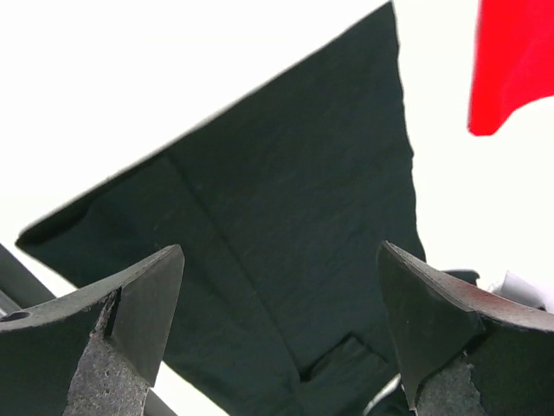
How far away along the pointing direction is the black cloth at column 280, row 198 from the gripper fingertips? Roughly 0.152 meters.
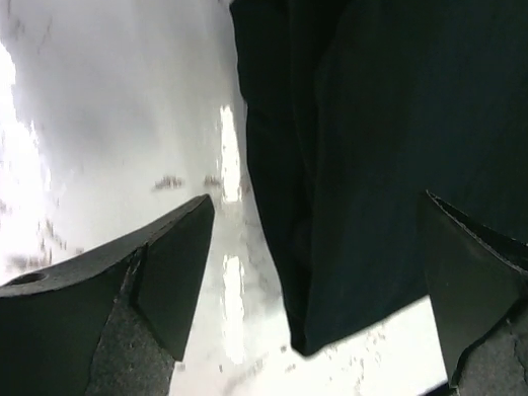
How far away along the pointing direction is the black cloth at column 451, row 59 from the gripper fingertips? Roughly 0.077 meters.
